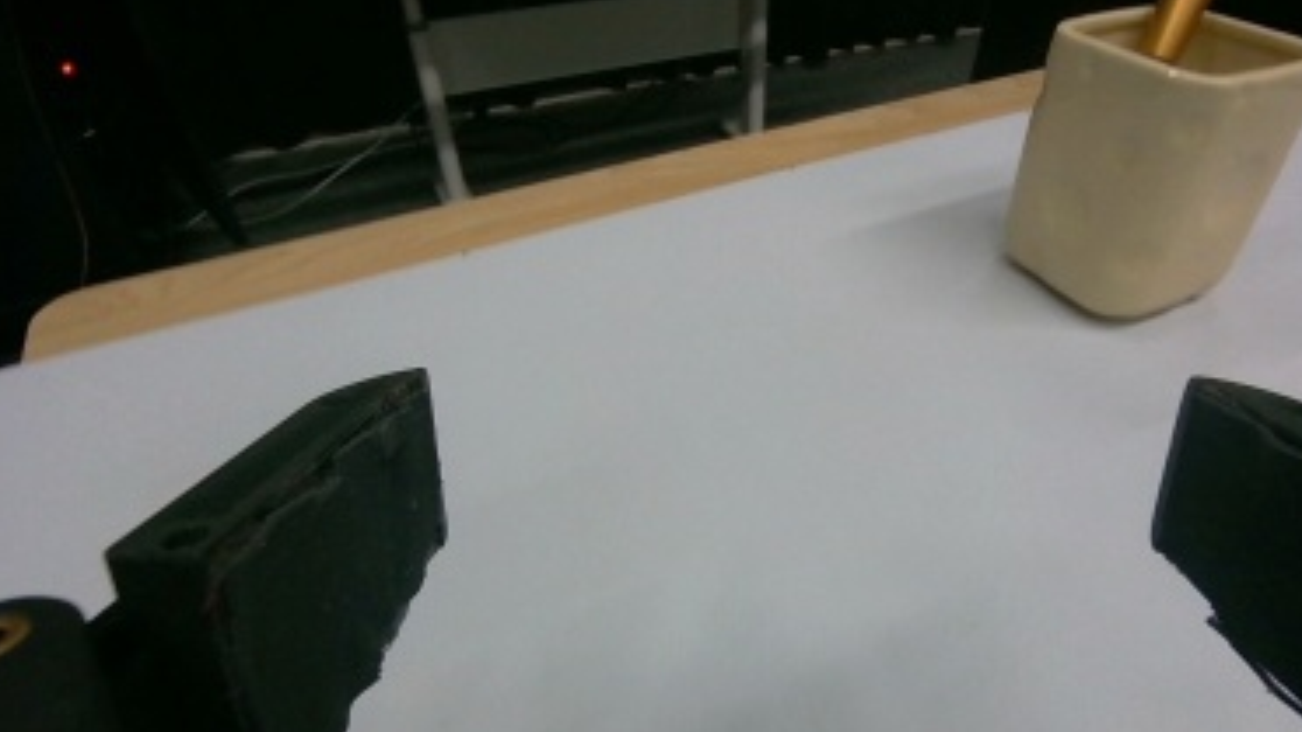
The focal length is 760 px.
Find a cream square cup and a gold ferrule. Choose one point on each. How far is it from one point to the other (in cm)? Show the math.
Cream square cup: at (1156, 141), depth ≈ 28.8 cm
Gold ferrule: at (1177, 19), depth ≈ 32.6 cm
Difference in the image plane ≈ 7.2 cm
Depth difference = 32.6 - 28.8 = 3.8 cm
Distance = sqrt(difference in the image plane^2 + depth difference^2) = sqrt(7.2^2 + 3.8^2) = 8.1 cm
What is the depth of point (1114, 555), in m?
0.248
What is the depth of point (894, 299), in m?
0.358
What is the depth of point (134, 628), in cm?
5.6
